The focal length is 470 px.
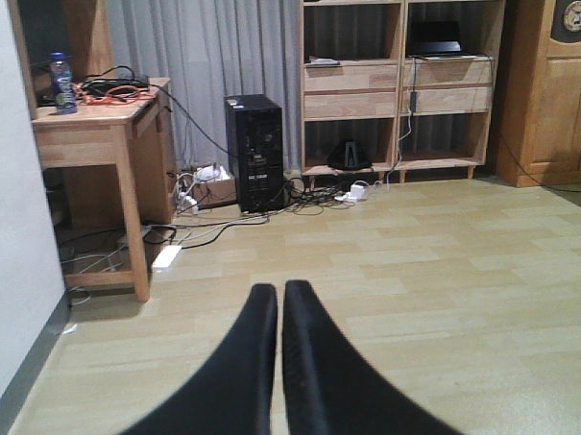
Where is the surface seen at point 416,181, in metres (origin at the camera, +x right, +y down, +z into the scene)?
(0.819, -0.238, 3.119)

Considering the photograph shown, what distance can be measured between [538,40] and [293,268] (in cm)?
188.4

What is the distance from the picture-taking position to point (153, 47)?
297.8 cm

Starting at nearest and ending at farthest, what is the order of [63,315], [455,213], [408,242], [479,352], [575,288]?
[479,352]
[63,315]
[575,288]
[408,242]
[455,213]

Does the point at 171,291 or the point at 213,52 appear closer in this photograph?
the point at 171,291

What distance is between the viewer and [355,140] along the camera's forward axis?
3.00 m

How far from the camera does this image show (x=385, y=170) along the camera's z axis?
2994mm

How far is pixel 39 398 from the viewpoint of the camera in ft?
4.60

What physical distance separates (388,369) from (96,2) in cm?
227.4

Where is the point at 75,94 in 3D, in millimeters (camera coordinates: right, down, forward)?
(-832, -476, 1820)

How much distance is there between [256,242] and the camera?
91.23 inches

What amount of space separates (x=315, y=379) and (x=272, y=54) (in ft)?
10.41

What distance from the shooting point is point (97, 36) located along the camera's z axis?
250.9 centimetres

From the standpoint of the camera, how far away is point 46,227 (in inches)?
62.87

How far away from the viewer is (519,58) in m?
2.80

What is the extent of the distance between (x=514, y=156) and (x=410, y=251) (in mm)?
1234

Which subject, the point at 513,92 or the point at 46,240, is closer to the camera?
the point at 46,240

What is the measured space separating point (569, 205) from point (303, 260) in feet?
5.20

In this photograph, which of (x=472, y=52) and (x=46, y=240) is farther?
(x=472, y=52)

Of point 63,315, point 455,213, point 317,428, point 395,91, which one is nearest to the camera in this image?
point 317,428

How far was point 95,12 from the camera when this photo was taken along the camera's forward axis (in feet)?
8.09

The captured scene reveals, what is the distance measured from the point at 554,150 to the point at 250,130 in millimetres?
1843

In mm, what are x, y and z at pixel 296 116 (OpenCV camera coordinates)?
(39, -673, 3156)
